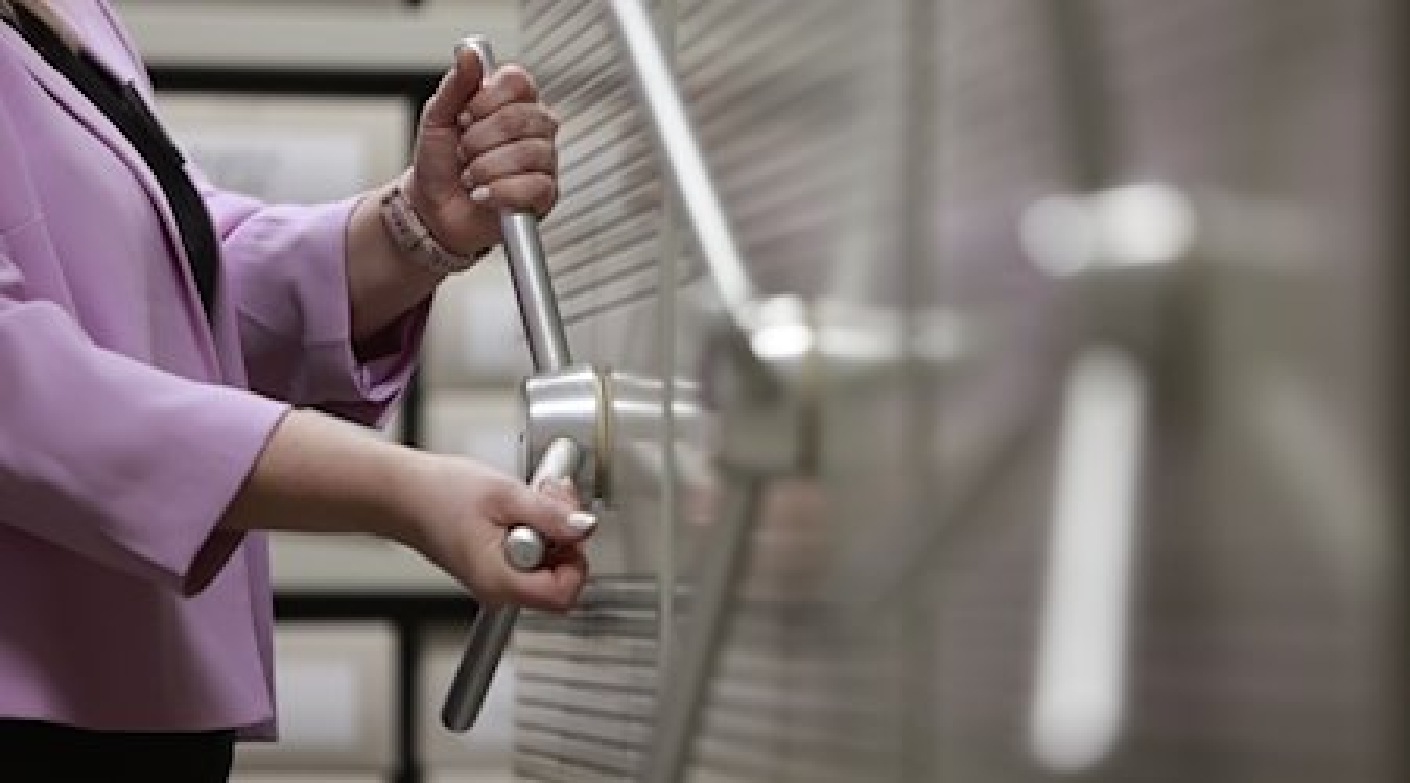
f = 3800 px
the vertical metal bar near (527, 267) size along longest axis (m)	0.3
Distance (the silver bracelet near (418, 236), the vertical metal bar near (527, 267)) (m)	0.4
